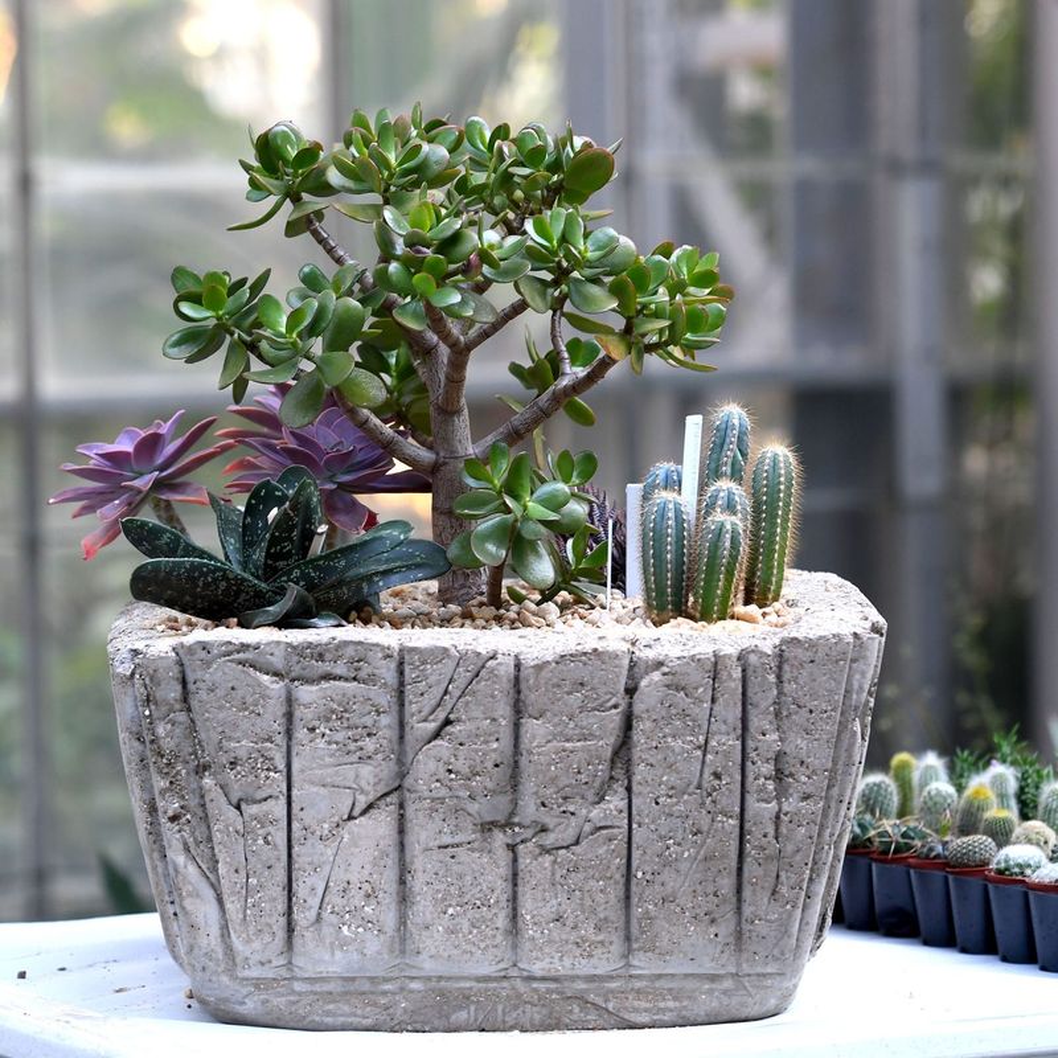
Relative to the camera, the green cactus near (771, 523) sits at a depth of one hundred thirty centimetres.
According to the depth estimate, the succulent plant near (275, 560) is one hundred twenty-seven centimetres from the camera.
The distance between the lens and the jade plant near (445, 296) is one hundred twenty-four centimetres.
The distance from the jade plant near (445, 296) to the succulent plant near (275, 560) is seventeen centimetres.
